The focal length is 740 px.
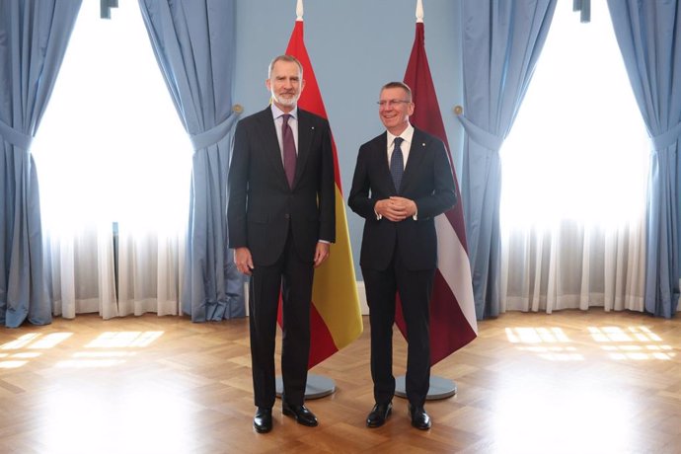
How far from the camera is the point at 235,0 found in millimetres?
5164

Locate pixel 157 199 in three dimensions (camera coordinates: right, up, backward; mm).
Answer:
(-1278, 189, -5180)

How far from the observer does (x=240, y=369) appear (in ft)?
12.9

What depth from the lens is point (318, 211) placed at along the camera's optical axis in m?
3.09

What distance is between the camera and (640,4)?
5340mm

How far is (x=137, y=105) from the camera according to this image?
5.11m

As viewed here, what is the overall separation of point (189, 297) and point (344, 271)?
1.99 meters

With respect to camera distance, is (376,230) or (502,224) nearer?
(376,230)

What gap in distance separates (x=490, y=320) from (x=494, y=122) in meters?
1.40

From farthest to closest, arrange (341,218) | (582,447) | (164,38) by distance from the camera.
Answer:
(164,38) > (341,218) > (582,447)

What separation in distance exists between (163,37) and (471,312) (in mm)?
2907

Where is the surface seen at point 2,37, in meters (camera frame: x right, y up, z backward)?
(-2.20, 1.23, -4.82)

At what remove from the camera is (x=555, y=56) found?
17.7ft

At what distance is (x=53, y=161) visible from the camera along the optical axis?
16.5 ft

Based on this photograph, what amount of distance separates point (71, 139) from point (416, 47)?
2635 mm

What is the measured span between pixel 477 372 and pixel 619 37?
112 inches

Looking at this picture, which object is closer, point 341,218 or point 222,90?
point 341,218

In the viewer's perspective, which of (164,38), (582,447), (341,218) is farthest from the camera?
(164,38)

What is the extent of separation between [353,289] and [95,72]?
267cm

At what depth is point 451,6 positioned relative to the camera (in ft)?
17.6

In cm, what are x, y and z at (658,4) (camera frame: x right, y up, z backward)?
(226, 158, -528)

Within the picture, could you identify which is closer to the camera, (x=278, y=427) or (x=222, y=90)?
(x=278, y=427)

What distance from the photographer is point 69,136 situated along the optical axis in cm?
505
